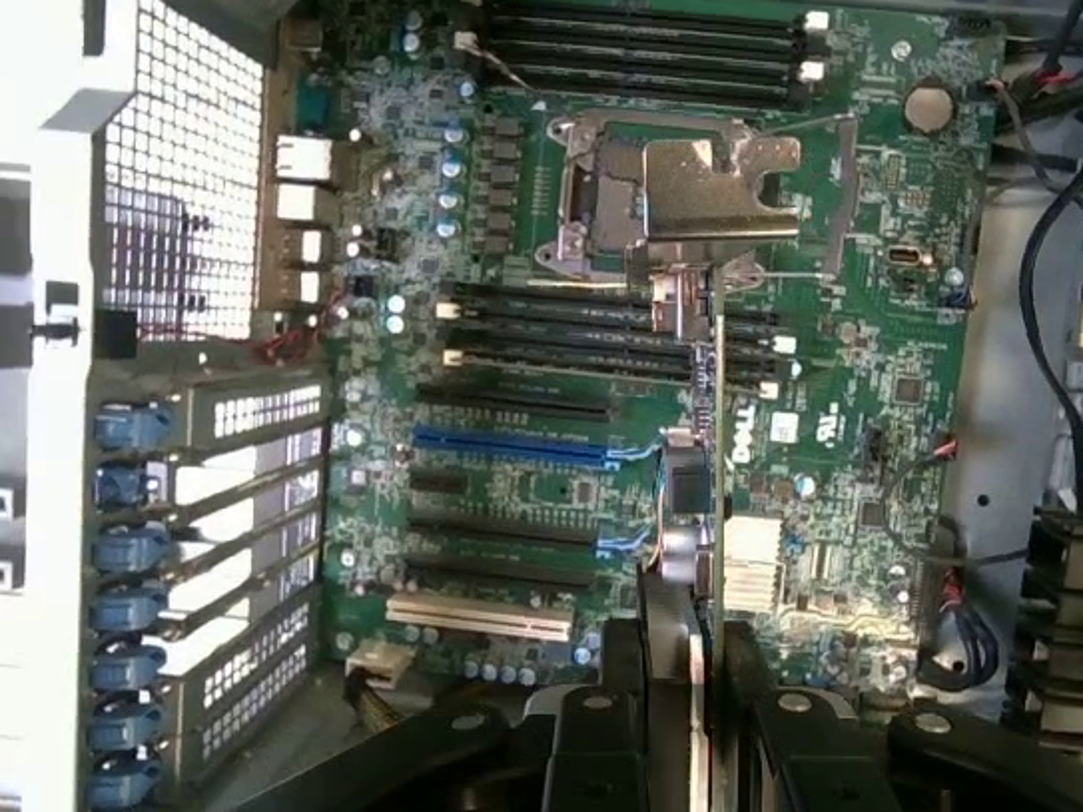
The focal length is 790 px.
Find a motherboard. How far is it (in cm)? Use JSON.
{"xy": [521, 128], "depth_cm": 34.6}
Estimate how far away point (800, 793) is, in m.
0.08
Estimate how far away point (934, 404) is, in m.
0.35
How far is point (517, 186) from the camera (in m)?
0.35
